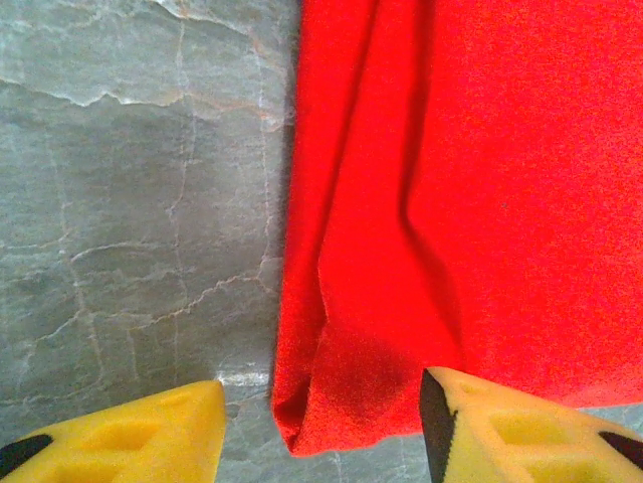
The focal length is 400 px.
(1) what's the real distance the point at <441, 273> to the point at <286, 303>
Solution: Around 0.05 m.
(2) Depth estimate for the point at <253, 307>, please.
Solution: Close to 0.10 m.
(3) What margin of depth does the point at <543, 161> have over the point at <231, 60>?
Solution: My estimate is 0.03 m.
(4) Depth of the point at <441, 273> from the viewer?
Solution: Depth: 0.12 m.
